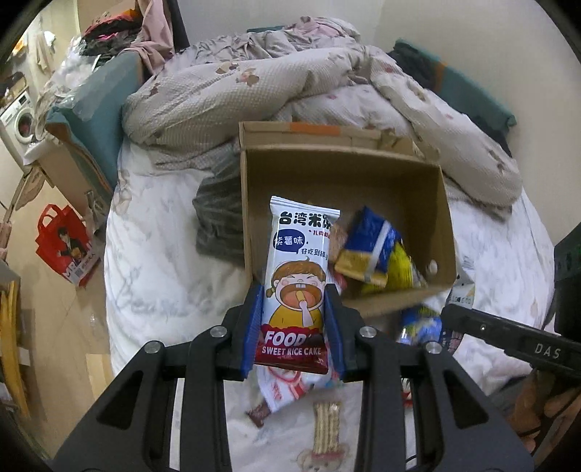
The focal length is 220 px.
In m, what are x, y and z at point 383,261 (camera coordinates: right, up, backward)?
(0.118, -0.037, -0.270)

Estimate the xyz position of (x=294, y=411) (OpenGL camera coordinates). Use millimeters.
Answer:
(3, -228, -220)

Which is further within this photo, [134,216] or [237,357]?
[134,216]

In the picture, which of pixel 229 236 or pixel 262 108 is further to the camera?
pixel 262 108

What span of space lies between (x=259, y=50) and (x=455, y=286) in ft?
3.757

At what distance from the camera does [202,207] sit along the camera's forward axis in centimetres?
30.7

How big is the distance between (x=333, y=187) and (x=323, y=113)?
0.241 metres

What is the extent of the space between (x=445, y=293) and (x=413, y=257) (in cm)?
9.5

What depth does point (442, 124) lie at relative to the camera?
394 mm

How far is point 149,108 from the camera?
353 millimetres

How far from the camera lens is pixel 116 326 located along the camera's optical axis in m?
0.239

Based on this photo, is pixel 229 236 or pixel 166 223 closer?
pixel 229 236

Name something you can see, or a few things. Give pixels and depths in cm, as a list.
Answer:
- grey cloth [221, 214]: 30.1 cm
- white sweet rice cake packet [299, 276]: 11.5 cm
- open cardboard box [432, 188]: 29.0 cm
- rumpled quilt [232, 90]: 34.5 cm

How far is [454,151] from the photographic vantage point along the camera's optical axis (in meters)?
0.393

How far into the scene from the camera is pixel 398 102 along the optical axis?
476 millimetres

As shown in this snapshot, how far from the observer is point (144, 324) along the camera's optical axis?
0.250 m

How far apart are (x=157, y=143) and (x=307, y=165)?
34.6cm

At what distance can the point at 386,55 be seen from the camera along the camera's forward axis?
0.836 meters
